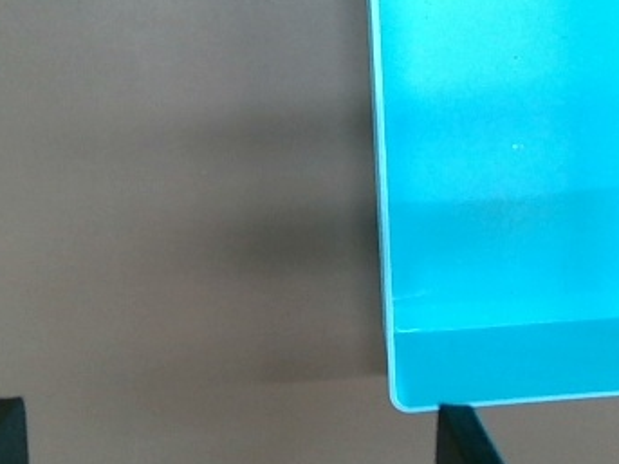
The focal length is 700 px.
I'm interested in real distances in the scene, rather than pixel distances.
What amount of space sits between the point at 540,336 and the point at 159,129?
0.345m

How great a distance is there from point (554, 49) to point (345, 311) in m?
0.263

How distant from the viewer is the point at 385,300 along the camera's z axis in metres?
0.476

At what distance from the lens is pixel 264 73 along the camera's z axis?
524 mm

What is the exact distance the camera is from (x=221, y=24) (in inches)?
20.16

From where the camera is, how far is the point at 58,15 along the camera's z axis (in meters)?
0.506

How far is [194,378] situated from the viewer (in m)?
0.599

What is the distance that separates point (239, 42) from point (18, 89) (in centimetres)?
17.4

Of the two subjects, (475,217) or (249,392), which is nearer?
(475,217)

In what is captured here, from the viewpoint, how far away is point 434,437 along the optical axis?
623mm

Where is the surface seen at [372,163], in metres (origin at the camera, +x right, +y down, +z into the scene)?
(0.049, -0.054, 0.548)

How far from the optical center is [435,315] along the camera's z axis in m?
0.590

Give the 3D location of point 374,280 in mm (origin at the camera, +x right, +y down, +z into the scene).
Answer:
(52, 39, 578)

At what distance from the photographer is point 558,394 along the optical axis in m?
0.500

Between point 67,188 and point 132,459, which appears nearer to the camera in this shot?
point 67,188

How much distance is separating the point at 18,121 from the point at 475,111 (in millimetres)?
355

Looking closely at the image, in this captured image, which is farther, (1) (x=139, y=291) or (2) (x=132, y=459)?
(2) (x=132, y=459)

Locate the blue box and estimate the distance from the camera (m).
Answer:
[551, 167], 0.554 m
